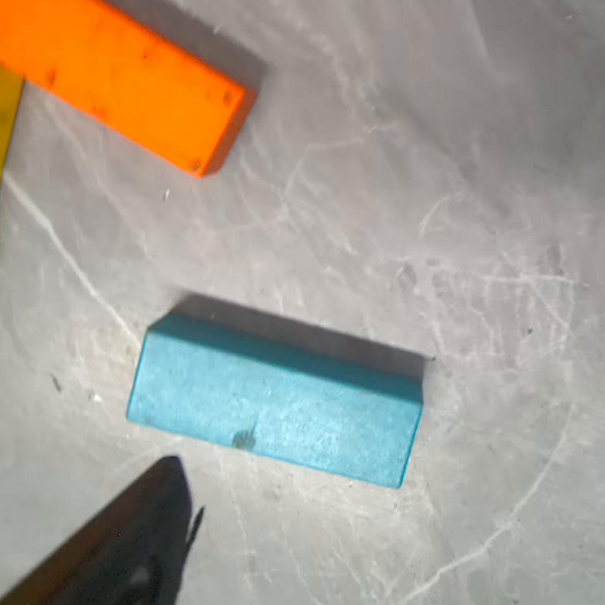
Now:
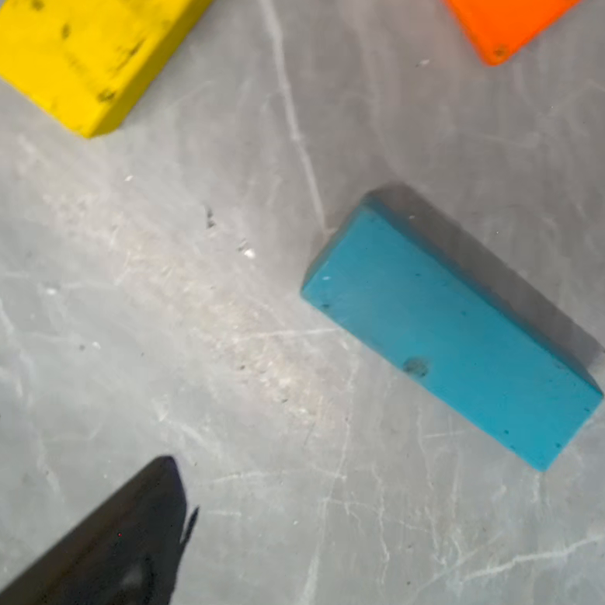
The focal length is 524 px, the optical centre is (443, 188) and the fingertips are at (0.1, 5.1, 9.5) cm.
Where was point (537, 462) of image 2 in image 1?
[392, 482]
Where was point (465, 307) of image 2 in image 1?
[262, 377]
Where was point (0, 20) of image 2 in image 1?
out of view
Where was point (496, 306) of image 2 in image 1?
[297, 364]
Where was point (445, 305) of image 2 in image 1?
[245, 382]
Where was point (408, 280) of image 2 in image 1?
[205, 374]
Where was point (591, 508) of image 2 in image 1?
[488, 501]
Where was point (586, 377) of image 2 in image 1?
[407, 391]
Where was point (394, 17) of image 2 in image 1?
[129, 170]
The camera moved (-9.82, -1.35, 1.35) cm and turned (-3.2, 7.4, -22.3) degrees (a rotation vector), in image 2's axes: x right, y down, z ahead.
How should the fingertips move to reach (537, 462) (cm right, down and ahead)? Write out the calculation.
Same point in image 1: (392, 482)
Lens distortion: small
Without the rotation = (392, 482) rotated by (3.2, -7.4, 22.3) degrees = (222, 400)
Shift in x = 222 − 537 = -315 px
Pixels from centre = 222 − 443 = -221 px
Depth = (focal length × move right − pixels from centre × move ahead) / shift = (524 × (-9.82) − (-221) × 1.35) / (-315) = (-5145.68 − (-298.35)) / (-315) = -4847.33 / (-315) = 15.4 cm
Right of the camera ≈ 2.8 cm
Down from the camera ≈ 7.5 cm
Offset = (right, down, depth) − fingertips = (2.8, 7.5, 15.4) − (0.1, 5.1, 9.5) = (2.7, 2.4, 5.9) cm
Would the fingertips close on that exact spot? no
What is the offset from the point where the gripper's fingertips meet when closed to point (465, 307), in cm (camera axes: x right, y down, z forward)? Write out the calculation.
Same point in image 1: (262, 377)
Lens distortion: small
Without the rotation = (262, 377) rotated by (3.2, -7.4, 22.3) degrees = (130, 257)
Shift in x = 130 − 465 = -335 px
Pixels from centre = 130 − 443 = -313 px
Depth = (focal length × move right − pixels from centre × move ahead) / shift = (524 × (-9.82) − (-313) × 1.35) / (-335) = (-5145.68 − (-422.55)) / (-335) = -4723.13 / (-335) = 14.1 cm
Right of the camera ≈ 0.6 cm
Down from the camera ≈ 3.0 cm
Offset = (right, down, depth) − fingertips = (0.6, 3.0, 14.1) − (0.1, 5.1, 9.5) = (0.5, -2.1, 4.6) cm
Would the fingertips close on that exact spot? no
